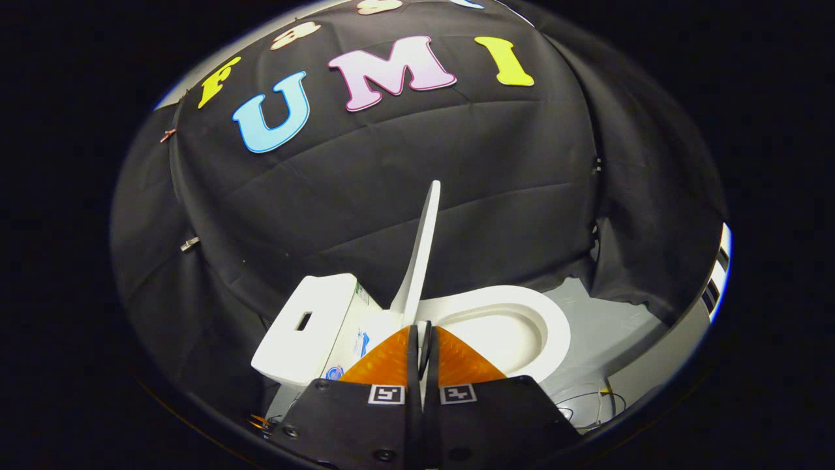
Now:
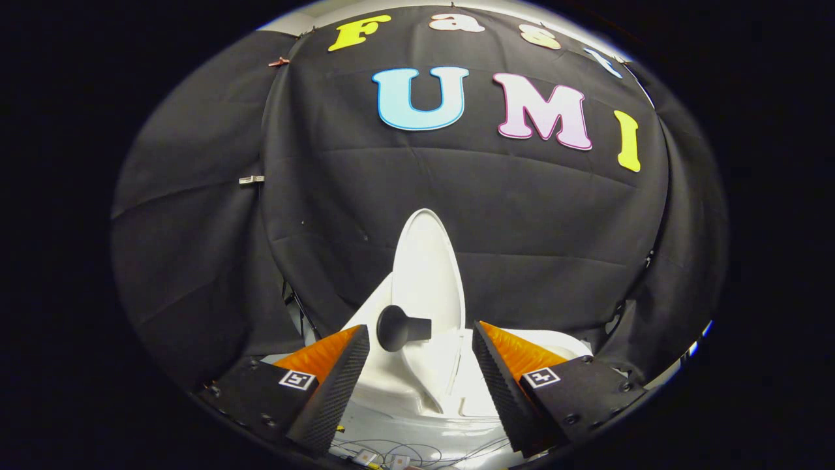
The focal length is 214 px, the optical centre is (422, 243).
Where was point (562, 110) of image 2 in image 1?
[407, 60]
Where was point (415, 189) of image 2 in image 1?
[299, 196]
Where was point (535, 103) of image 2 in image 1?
[375, 67]
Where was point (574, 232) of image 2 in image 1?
[480, 171]
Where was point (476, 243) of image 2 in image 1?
[379, 221]
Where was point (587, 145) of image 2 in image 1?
[450, 79]
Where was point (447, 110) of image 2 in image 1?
[296, 116]
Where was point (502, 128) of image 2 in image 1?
[350, 105]
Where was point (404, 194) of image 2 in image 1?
[293, 204]
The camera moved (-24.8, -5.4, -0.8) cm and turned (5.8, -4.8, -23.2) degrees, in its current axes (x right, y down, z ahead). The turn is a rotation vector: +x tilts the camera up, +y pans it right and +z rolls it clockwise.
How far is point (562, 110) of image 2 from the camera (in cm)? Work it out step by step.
Match in image 1: (407, 60)
Lens distortion: too large to triangulate
Depth by eye ≈ 49.0 cm
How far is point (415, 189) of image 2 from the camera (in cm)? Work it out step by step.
Match in image 1: (299, 196)
Lens distortion: too large to triangulate
Depth by eye ≈ 70.6 cm
